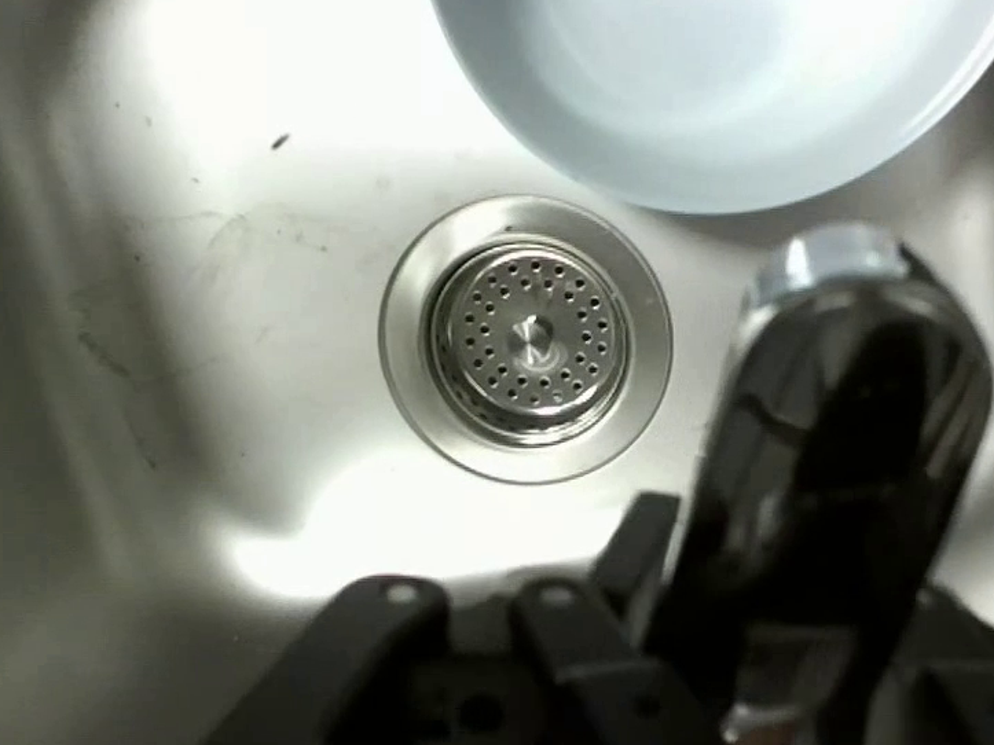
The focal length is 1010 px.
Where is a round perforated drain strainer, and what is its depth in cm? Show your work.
Pixel: (524, 316)
Edges: (505, 246), (553, 440)
Apparent size = √((553 - 505)² + (440 - 246)²) = 200 px
Physical size ≈ 8.0 cm
Depth = focal length · physical size / apparent size = 1010 · 8.0 / 200 = 40.4 cm
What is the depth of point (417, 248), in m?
0.40
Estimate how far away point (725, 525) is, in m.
0.12
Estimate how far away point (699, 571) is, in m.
0.12
